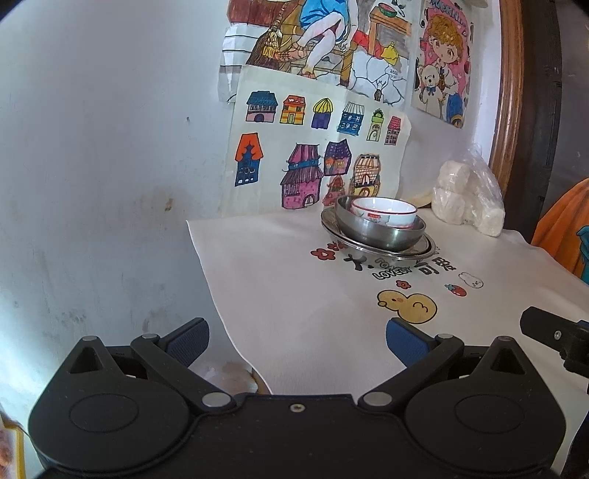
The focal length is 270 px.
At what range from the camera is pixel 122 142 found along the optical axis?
0.940ft

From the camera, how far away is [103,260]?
1.115 feet

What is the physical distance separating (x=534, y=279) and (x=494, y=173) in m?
0.406

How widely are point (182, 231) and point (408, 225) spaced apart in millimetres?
317

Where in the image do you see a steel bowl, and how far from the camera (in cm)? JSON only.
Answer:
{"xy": [383, 233], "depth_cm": 31.1}

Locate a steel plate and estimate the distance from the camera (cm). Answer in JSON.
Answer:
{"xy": [423, 250], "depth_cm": 33.8}

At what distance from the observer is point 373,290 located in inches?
11.47

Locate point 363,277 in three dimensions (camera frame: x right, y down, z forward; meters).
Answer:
(0.076, 0.026, 0.314)

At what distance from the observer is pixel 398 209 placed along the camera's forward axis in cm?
35.5

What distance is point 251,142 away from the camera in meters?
0.378

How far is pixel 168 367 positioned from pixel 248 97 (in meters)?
0.374

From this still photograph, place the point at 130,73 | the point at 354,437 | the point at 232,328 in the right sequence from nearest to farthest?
the point at 354,437 → the point at 232,328 → the point at 130,73

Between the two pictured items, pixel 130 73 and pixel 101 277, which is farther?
pixel 101 277

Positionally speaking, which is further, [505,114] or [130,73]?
[505,114]

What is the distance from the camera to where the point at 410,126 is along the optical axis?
0.506 m

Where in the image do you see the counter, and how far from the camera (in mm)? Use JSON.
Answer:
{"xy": [279, 294], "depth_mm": 265}

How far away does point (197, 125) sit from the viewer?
329mm

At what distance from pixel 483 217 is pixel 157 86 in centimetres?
67.4

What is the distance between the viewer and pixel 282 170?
426mm

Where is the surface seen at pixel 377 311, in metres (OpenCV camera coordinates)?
(0.079, 0.056, 0.259)
